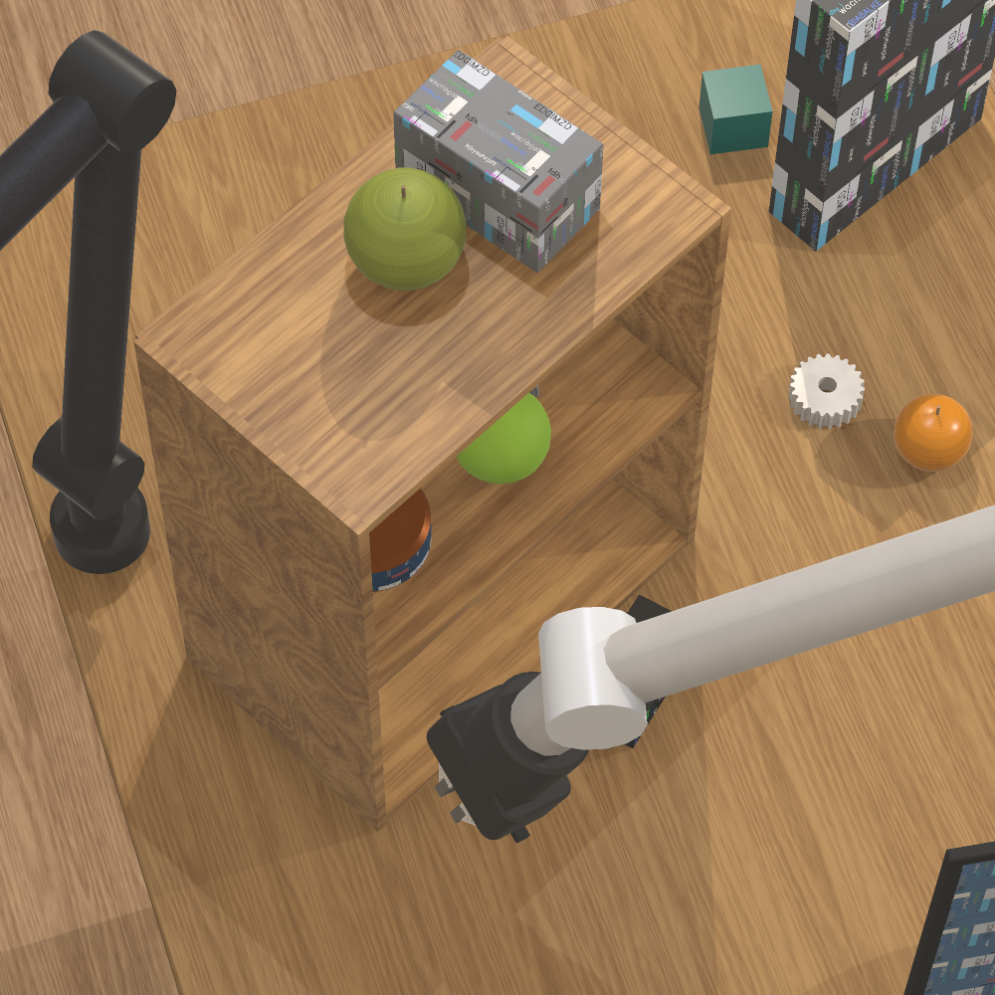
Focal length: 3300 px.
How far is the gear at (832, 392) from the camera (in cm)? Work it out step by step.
Physical size ≈ 5.6 cm
Endpoints: (790, 384), (862, 398)
Apparent size = √((862 - 790)² + (398 - 384)²) = 73 px
Depth = focal length · physical size / apparent size = 3300 · 5.6 / 73 = 253.2 cm
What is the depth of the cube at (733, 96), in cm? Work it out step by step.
Physical size ≈ 6.7 cm
Endpoints: (730, 68), (741, 149)
Apparent size = √((741 - 730)² + (149 - 68)²) = 82 px
Depth = focal length · physical size / apparent size = 3300 · 6.7 / 82 = 269.6 cm
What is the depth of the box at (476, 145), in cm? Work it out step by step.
Physical size ≈ 14.1 cm
Endpoints: (407, 99), (588, 220)
Apparent size = √((588 - 407)² + (220 - 99)²) = 218 px
Depth = focal length · physical size / apparent size = 3300 · 14.1 / 218 = 213.4 cm
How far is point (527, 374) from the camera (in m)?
2.08
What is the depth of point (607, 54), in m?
2.75
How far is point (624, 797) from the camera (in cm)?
240.5
